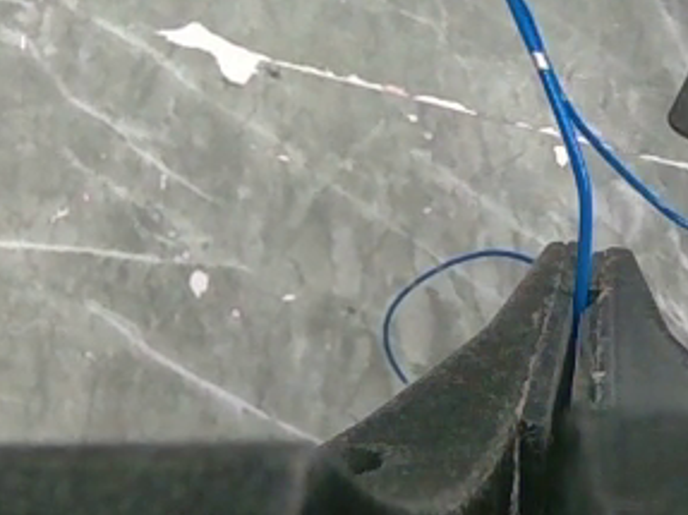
Less than 50 centimetres between the lens and the point at x=137, y=202? (yes/no)

Yes

Give me the range from the camera to the point at x=526, y=94.

40.8 centimetres

I want to know how far the point at x=137, y=202 is from the point at x=526, y=94.

14.8 centimetres

Camera distance of the point at x=200, y=183?

37.3 centimetres

how far away is the point at x=298, y=331 from the camera in this shot

36.7 centimetres

In the actual world, the point at x=322, y=200 is how far from the point at x=564, y=87?

11.0 centimetres

Find the depth of the point at x=322, y=200.

38.0 centimetres

